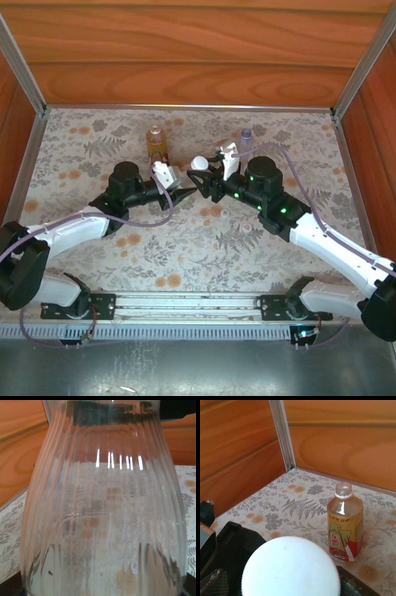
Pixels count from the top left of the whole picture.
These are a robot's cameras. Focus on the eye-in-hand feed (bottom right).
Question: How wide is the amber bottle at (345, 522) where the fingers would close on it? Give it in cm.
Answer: 6.5

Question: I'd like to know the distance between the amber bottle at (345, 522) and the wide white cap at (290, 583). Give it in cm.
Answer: 29.3

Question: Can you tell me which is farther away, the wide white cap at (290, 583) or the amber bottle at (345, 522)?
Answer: amber bottle

